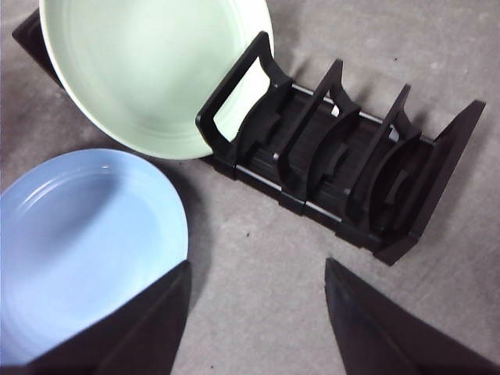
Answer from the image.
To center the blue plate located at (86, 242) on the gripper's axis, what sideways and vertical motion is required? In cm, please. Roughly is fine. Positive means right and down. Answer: -15, 9
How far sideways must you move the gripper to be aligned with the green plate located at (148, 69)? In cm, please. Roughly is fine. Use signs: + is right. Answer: -9
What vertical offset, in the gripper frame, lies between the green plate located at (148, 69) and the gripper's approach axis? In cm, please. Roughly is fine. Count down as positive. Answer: -6
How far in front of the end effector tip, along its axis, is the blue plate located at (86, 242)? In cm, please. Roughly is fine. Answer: 17
